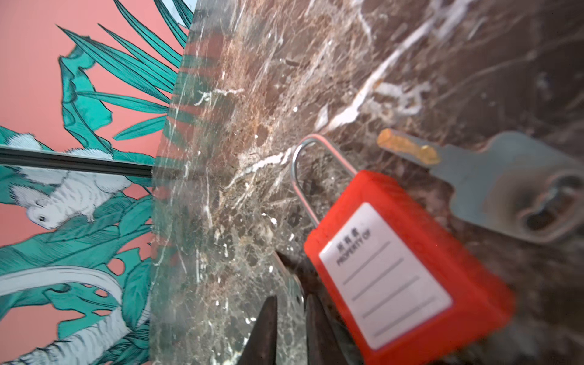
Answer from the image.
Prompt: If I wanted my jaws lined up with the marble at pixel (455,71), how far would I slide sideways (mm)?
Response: 53 millimeters to the right

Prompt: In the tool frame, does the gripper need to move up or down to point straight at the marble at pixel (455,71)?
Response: up

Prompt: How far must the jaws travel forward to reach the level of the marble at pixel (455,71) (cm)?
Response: approx. 1.1 centimeters

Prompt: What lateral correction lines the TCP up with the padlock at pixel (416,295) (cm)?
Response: 3.2 centimeters to the right

